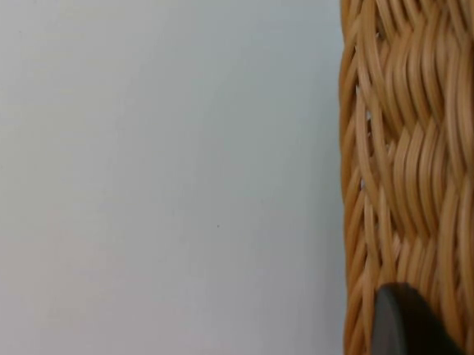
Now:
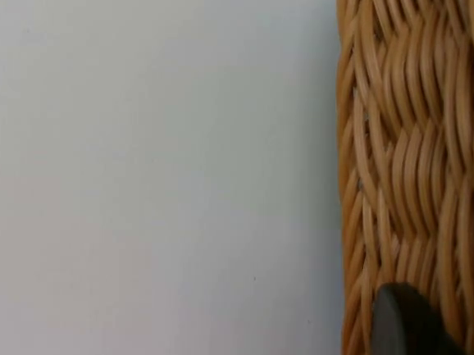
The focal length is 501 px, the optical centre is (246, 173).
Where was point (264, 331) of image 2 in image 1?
[227, 273]
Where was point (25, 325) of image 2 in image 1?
[23, 259]
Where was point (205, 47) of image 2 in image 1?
[164, 42]
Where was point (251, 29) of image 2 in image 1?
[204, 25]
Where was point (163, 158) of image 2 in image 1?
[131, 132]
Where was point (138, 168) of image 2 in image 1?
[110, 140]
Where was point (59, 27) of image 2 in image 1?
[41, 32]
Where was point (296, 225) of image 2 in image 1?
[253, 187]
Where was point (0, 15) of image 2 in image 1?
out of view
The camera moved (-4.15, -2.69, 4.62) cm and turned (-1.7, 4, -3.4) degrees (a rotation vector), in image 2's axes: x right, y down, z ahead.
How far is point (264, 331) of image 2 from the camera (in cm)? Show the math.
Match in image 1: (227, 273)
Lens distortion: small
With the camera's turn undone = (227, 273) rotated by (1.7, -4, 3.4) degrees = (187, 256)
Disparity in x = 187 - 264 = -77 px
Pixels from centre = 187 - 246 = -59 px
Depth = (focal length * move right - pixels from centre * move ahead) / disparity = (501 * (-4.15) - (-59) * 4.62) / (-77) = (-2079.15 - (-272.58)) / (-77) = -1806.57 / (-77) = 23.5 cm
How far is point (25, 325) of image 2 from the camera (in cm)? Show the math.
Match in image 1: (23, 259)
Lens distortion: small
With the camera's turn undone = (23, 259) rotated by (1.7, -4, 3.4) degrees = (-24, 232)
Disparity in y = 232 - 325 = -93 px
Pixels from centre = 232 - 173 = 59 px
Depth = (focal length * move down - pixels from centre * move ahead) / disparity = (501 * (-2.69) - 59 * 4.62) / (-93) = (-1347.69 - 272.58) / (-93) = -1620.27 / (-93) = 17.4 cm
